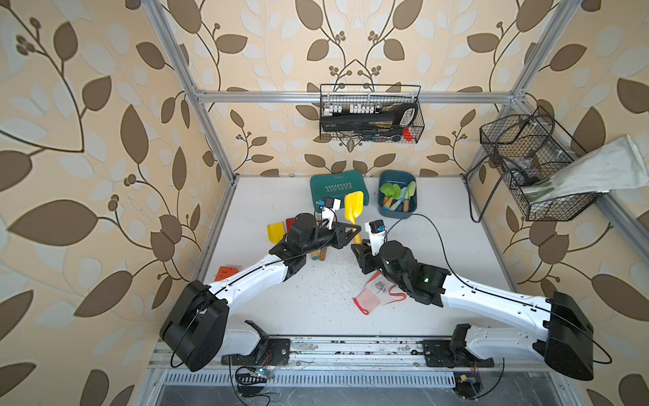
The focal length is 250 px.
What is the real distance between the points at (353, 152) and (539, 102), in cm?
69.2
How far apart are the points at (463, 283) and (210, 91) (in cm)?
102.7
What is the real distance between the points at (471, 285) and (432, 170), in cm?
82.1
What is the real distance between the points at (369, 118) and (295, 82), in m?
0.317
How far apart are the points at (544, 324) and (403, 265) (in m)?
0.252
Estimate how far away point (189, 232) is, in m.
0.950
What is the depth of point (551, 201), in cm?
63.1
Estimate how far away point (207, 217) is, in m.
1.076
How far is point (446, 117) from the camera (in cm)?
100.5
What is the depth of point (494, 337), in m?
0.572
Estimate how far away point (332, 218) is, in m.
0.705
